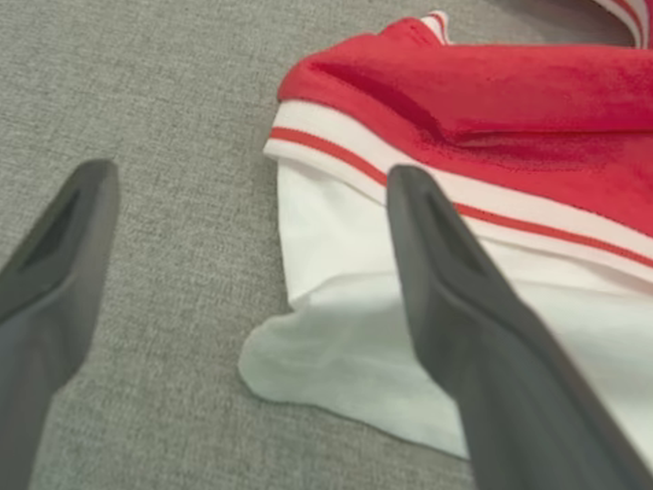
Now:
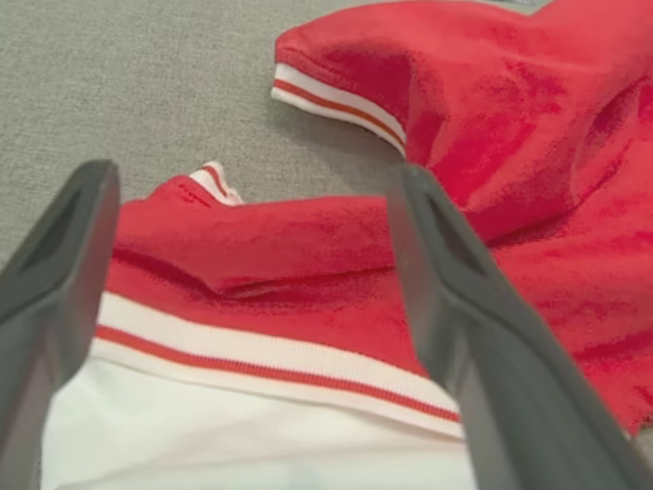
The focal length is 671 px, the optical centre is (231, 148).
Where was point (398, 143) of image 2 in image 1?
[629, 16]
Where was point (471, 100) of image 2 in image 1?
out of view
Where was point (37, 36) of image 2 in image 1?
out of view
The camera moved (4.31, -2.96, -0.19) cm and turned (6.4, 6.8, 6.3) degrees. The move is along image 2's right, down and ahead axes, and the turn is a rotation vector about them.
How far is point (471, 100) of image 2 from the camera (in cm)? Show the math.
In image 1: out of view, so can't triangulate
Estimated depth ≈ 19.8 cm
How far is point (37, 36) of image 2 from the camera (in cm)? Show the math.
In image 1: out of view, so can't triangulate
Estimated depth ≈ 31.9 cm
